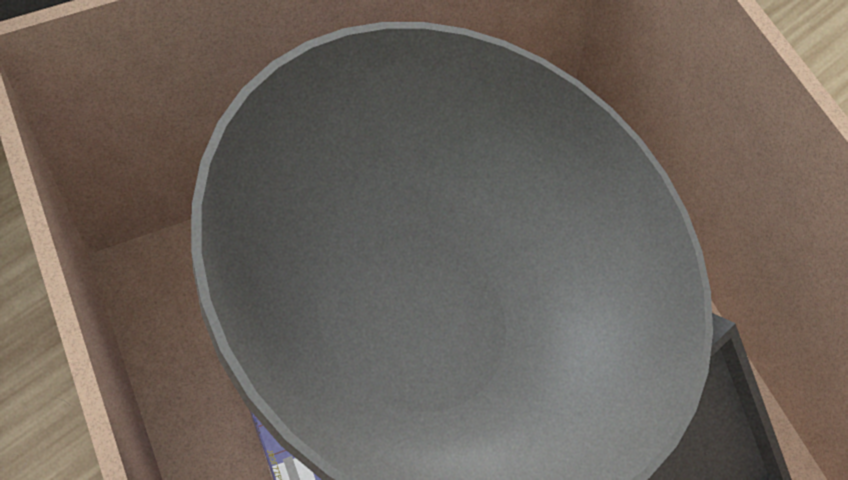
In the real scene, the bowl at column 448, row 265 and the point at column 691, row 45 are separated by six inches, point to point.
Of the two, the point at column 123, row 211 and the bowl at column 448, row 265, the one nearest the camera is the bowl at column 448, row 265.
A straight line from the point at column 215, row 83 to the point at column 261, row 111 would be five inches long.
Straight-line distance, the point at column 662, row 83 to the point at column 123, row 211: eleven inches.
Measured from the camera, the point at column 261, row 111 is sixteen inches away.
The point at column 585, row 460 lies at a distance from the point at column 147, row 147 of about eleven inches.
From the viewpoint of this photo, the point at column 585, row 460 is sixteen inches away.
